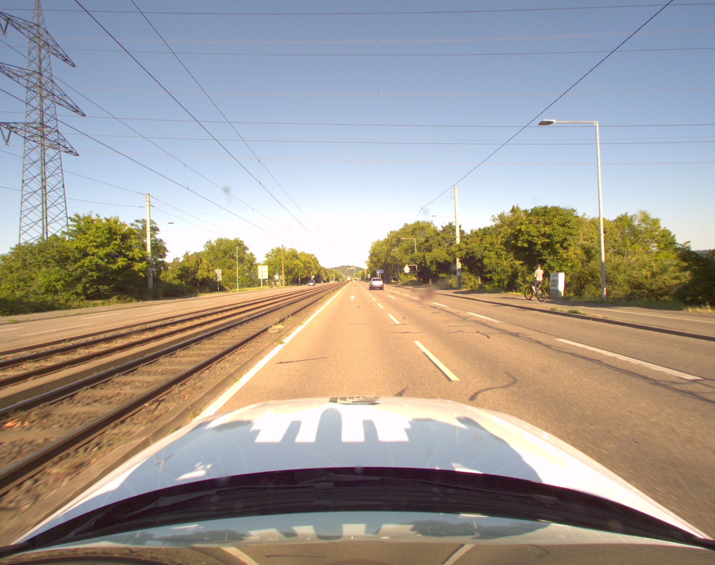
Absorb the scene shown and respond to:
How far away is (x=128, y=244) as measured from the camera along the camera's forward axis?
26.9 m

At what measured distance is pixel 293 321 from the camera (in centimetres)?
1089

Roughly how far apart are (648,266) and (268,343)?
28.1m

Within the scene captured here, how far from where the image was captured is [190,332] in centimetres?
946

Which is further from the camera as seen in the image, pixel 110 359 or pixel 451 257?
pixel 451 257

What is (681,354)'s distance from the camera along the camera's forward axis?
5974mm

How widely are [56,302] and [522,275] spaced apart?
36942mm

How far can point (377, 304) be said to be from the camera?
1839 cm

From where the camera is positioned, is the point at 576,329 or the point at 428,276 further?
the point at 428,276

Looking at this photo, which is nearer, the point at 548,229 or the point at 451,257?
the point at 548,229

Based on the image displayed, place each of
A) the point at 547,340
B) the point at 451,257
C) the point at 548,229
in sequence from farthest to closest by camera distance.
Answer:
the point at 451,257 → the point at 548,229 → the point at 547,340

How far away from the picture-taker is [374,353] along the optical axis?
6.44 meters

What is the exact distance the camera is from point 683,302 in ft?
37.0

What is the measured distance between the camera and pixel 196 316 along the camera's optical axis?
48.2ft

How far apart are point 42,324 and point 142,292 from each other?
59.7ft

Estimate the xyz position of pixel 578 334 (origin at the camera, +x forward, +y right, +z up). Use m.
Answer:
(8.10, 5.64, -1.30)

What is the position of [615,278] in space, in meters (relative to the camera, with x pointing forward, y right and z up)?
(19.53, 15.89, 0.24)

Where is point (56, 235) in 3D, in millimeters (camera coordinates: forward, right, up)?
(25276, -25047, 3865)

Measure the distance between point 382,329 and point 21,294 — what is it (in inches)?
1072

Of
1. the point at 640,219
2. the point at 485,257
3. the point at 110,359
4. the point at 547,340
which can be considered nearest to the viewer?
the point at 110,359

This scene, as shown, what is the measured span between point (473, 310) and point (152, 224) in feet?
119

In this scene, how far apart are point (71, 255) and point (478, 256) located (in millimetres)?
32642

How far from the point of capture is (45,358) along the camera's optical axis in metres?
7.23
